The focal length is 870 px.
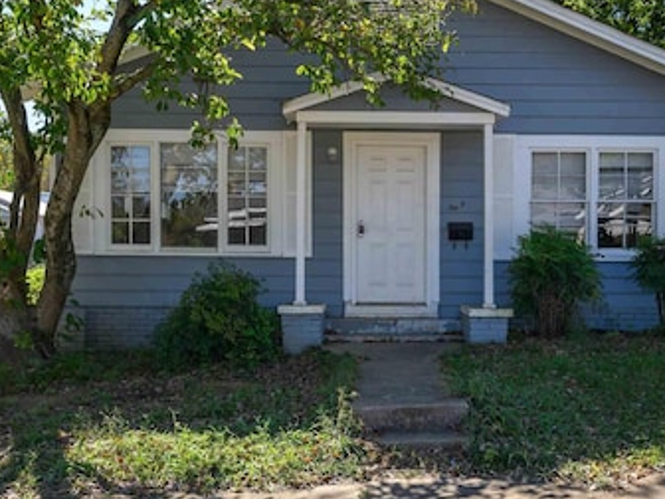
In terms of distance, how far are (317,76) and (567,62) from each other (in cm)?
348

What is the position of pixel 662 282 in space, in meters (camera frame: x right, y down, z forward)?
(3.72, 0.37, 9.67)

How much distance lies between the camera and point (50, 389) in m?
8.26

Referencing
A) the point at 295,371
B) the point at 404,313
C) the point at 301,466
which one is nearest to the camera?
the point at 301,466

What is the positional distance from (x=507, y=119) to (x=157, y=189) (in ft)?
14.2

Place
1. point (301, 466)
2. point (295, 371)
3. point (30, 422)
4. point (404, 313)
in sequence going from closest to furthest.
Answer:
1. point (301, 466)
2. point (30, 422)
3. point (295, 371)
4. point (404, 313)

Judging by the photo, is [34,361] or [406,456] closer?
[406,456]

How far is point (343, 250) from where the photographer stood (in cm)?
1046

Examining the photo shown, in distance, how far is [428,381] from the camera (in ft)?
25.1

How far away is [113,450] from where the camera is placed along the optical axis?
6.00 m

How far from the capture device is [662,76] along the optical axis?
33.7ft

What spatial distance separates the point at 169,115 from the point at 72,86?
13.0 ft

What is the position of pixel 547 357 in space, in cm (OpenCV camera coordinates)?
(219, 110, 881)

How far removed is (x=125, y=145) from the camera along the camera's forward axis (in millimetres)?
10517

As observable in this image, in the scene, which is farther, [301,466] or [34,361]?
[34,361]

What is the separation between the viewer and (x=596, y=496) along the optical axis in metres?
5.18

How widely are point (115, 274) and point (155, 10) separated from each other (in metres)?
4.69

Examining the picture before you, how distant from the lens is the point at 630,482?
5.41 metres

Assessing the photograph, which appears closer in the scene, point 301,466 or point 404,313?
point 301,466

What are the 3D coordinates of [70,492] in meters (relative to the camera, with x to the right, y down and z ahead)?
(-1.59, 1.47, 5.39)

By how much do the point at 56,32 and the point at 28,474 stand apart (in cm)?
318

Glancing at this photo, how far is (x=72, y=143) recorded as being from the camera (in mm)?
8233

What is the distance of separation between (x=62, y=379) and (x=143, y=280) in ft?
6.97
